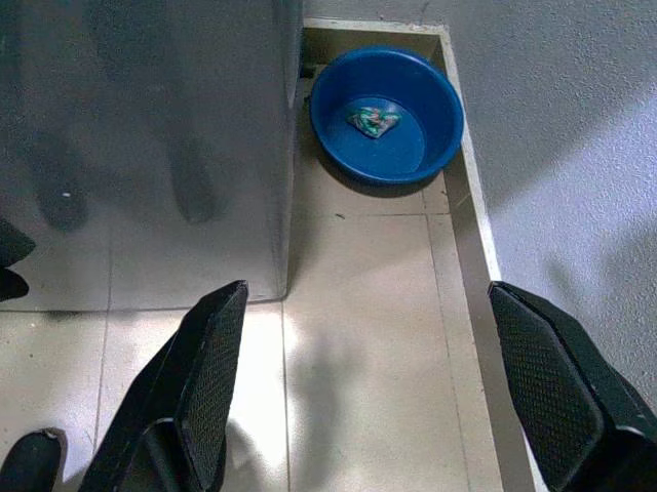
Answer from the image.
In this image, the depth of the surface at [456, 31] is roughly 81.9 centimeters.
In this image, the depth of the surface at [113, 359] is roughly 63.7 centimeters.
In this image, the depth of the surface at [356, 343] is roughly 69.9 centimeters.
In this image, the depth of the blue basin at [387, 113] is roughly 85.5 centimeters.
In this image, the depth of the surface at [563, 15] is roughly 49.2 centimeters.
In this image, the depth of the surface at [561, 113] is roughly 50.2 centimeters.
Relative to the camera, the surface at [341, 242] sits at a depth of 77.0 centimeters.
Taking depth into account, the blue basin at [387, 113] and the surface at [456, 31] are 20.7 centimeters apart.
